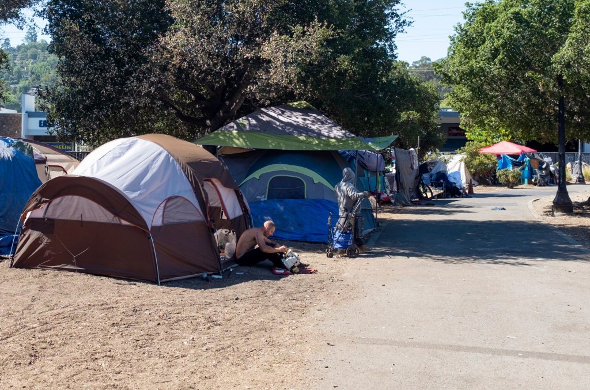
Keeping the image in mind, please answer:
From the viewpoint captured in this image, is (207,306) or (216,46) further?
(216,46)

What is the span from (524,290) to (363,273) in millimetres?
2595

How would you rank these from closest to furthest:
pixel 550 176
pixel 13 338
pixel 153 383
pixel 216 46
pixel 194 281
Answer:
pixel 153 383 → pixel 13 338 → pixel 194 281 → pixel 216 46 → pixel 550 176

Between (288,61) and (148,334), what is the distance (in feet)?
25.2

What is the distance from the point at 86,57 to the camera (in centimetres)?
1433

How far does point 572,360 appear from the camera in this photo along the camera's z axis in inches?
232

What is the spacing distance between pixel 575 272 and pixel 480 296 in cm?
279

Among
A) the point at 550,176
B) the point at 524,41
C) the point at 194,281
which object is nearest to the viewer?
the point at 194,281

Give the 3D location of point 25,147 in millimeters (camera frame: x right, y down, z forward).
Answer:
(-5561, -973, 12648)

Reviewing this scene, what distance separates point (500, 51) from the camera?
17375mm

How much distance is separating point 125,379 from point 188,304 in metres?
2.56

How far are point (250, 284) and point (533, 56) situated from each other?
12.5 m

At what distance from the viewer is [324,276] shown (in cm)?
1001

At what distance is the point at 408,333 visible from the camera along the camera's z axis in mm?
6809

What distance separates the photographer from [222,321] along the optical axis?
23.8 ft

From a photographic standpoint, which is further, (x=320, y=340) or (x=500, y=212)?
(x=500, y=212)

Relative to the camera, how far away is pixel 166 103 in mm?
15984

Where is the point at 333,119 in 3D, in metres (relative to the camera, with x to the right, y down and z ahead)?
(1.15, -2.23, 18.16)

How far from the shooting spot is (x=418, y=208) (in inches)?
906

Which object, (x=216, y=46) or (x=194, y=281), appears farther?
(x=216, y=46)

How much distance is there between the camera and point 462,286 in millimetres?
9344

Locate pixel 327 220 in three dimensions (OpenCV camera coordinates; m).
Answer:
(0.72, 0.58, 13.64)

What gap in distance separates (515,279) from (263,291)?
4.10 metres
